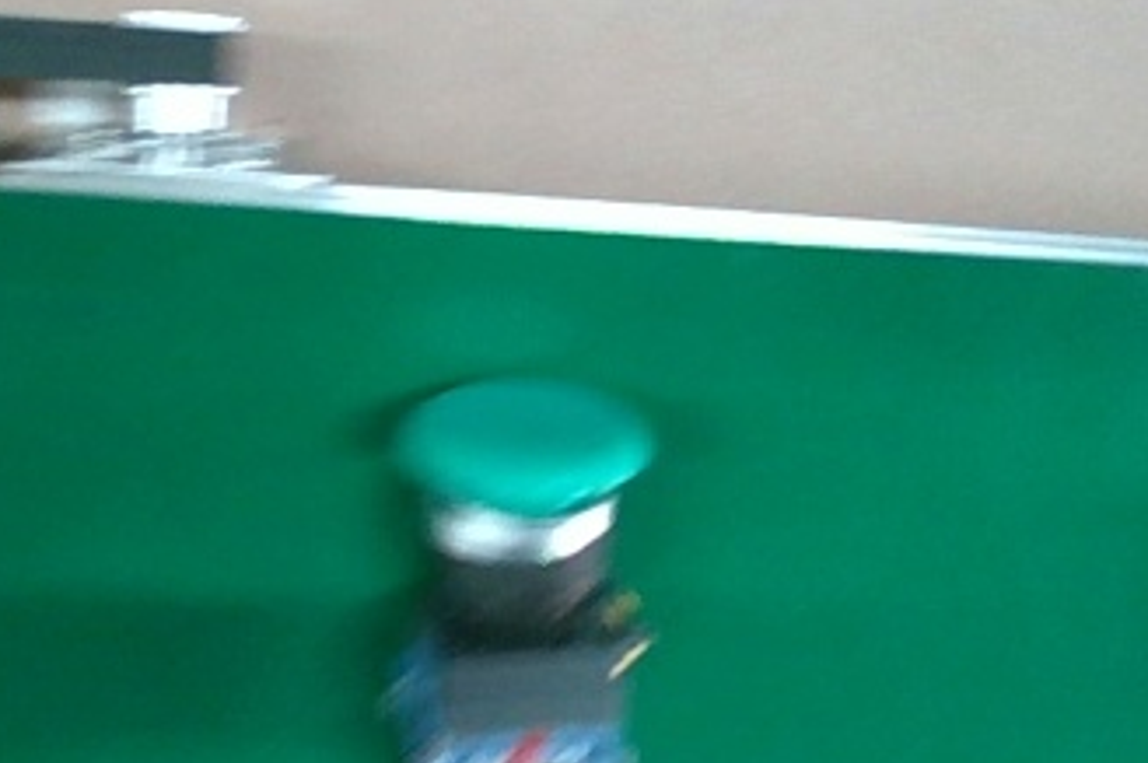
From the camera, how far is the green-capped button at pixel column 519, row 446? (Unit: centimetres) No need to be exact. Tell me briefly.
The green-capped button at pixel column 519, row 446 lies at roughly 22 cm from the camera.

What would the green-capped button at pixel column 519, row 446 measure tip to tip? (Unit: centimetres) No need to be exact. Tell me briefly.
Tip to tip, the green-capped button at pixel column 519, row 446 measures about 4 cm.

